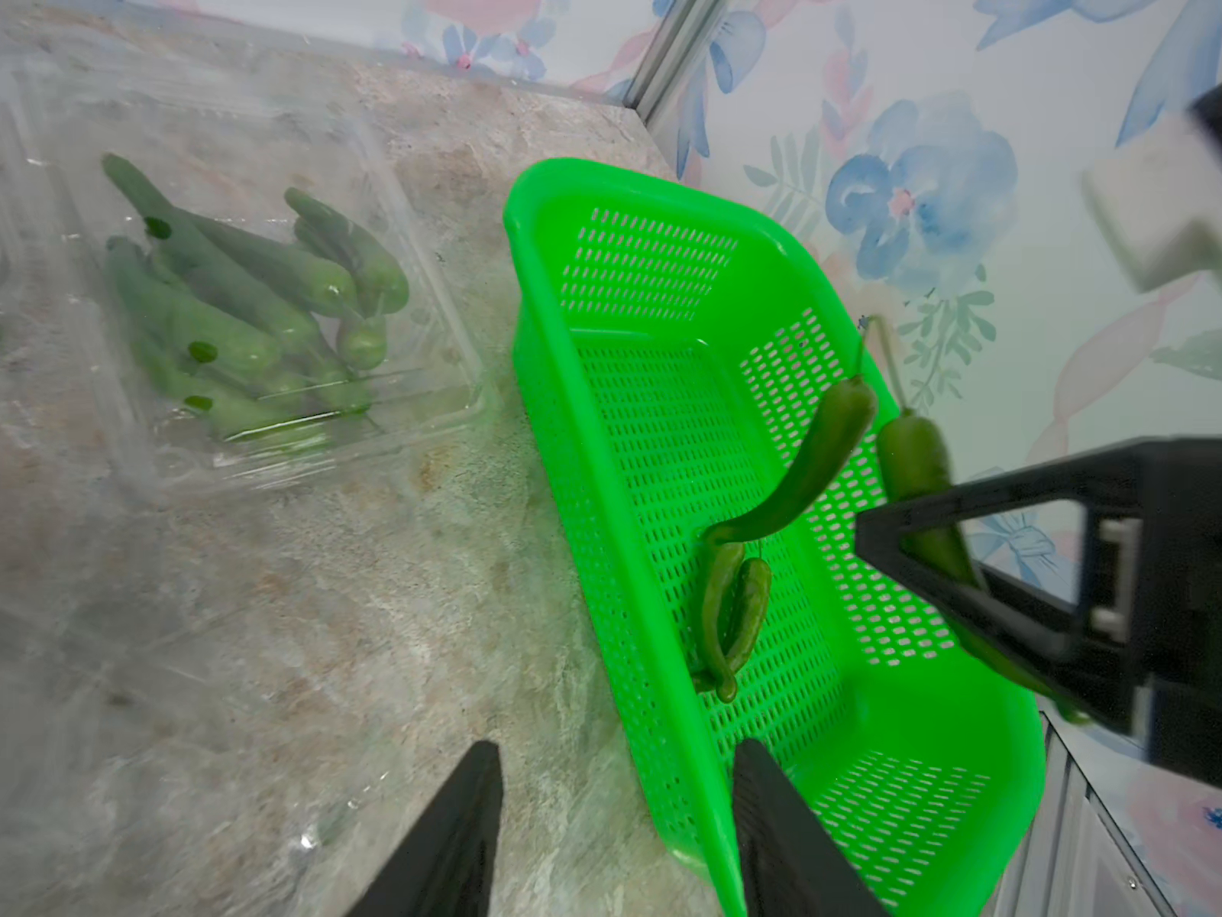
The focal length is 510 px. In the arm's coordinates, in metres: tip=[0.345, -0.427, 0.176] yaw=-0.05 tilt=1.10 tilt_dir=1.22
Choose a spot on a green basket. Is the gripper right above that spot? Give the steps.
Green basket: pixel (688, 335)
Spot straight below the gripper: (423, 783)
Gap right in the image ≈ 0.151 m
Gap up in the image ≈ 0.299 m
Image right, in the arm's axes = (cos(yaw), sin(yaw)) = (cos(-0.05), sin(-0.05)) = (0.999, -0.050)
Image up, in the arm's axes = (-sin(yaw), cos(yaw)) = (0.050, 0.999)
Move = gap right × image right + gap up × image up = 0.151 × (0.999, -0.050) + 0.299 × (0.050, 0.999) = (0.166, 0.291) m
Goal = tip + move = (0.345, -0.427) + (0.166, 0.291) = (0.511, -0.136) m
Length of the move = √(0.166² + 0.291²) = 0.335 m
Lined up (within 0.02 m)? 0.335 ≥ 0.02, so no
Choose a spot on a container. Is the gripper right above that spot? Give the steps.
Container: pixel (225, 144)
Spot straight below the gripper: (423, 783)
Gap right in the image ≈ -0.161 m
Gap up in the image ≈ 0.279 m
Image right, in the arm's axes = (cos(yaw), sin(yaw)) = (cos(-0.05), sin(-0.05)) = (0.999, -0.050)
Image up, in the arm's axes = (-sin(yaw), cos(yaw)) = (0.050, 0.999)
Move = gap right × image right + gap up × image up = -0.161 × (0.999, -0.050) + 0.279 × (0.050, 0.999) = (-0.147, 0.287) m
Goal = tip + move = (0.345, -0.427) + (-0.147, 0.287) = (0.198, -0.140) m
Length of the move = √((-0.147)² + 0.287²) = 0.322 m
Lined up (within 0.02 m)? 0.322 ≥ 0.02, so no
